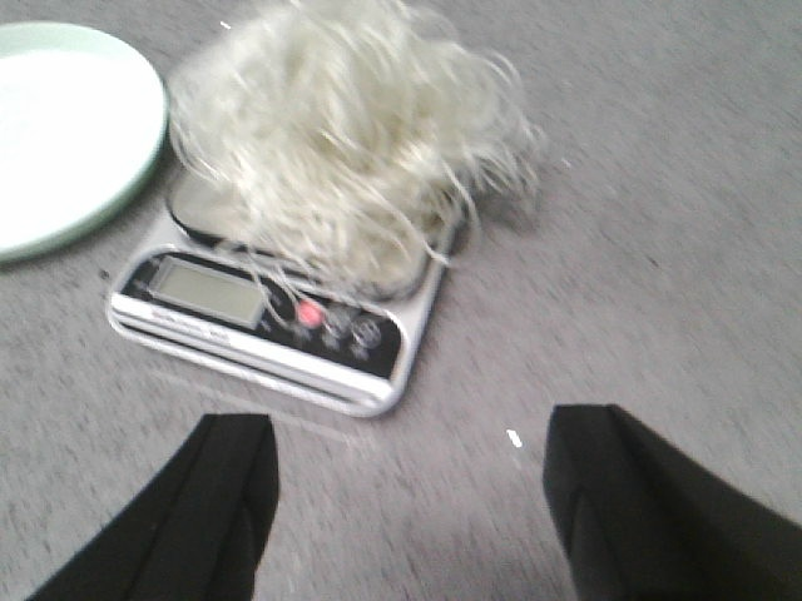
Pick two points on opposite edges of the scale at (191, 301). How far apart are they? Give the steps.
Actual span ≈ 15.3 cm
Edges: (138, 249), (418, 347)
Apparent span = √((418 - 138)² + (347 - 249)²) = 297 px
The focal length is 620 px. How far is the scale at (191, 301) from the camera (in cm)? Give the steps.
Depth = focal length · actual span / apparent span = 620 · 15.3 / 297 = 31.9 cm
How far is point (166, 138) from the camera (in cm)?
38.8
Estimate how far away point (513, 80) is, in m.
0.438
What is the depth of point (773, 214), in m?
0.381
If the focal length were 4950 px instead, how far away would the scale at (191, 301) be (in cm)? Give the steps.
Depth = focal length · actual span / apparent span = 4950 · 15.3 / 297 = 255.0 cm
